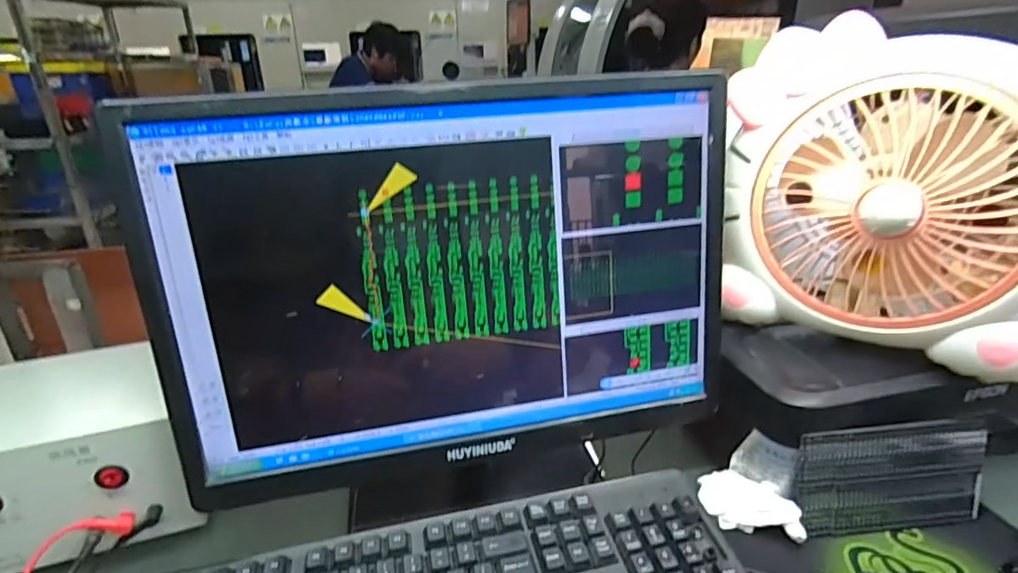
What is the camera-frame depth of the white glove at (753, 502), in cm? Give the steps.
Edge pixels: (697, 495), (802, 513)
True size across the line of sight ≈ 9.1 cm
Size in pixels = √((802 − 697)² + (513 − 495)²) = 107 px
Focal length ≈ 540 px
Depth = focal length × true size ÷ size in pixels = 540 × 9.1 ÷ 107 = 45.9 cm
